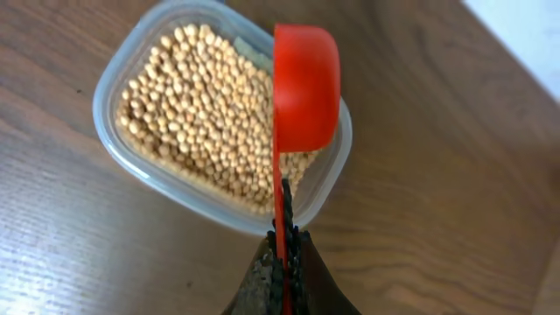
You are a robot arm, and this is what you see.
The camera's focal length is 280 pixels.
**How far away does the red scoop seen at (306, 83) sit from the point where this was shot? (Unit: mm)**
The red scoop seen at (306, 83) sits about 113 millimeters away.

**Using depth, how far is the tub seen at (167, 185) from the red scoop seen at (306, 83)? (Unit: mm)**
109 millimeters or so.

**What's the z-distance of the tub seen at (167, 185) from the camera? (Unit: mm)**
Looks like 173 millimeters.

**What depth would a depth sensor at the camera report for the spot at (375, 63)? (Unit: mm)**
303 millimeters, roughly.

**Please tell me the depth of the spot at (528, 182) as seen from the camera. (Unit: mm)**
Maybe 413 millimeters.

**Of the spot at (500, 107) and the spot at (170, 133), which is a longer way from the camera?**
Looks like the spot at (500, 107).

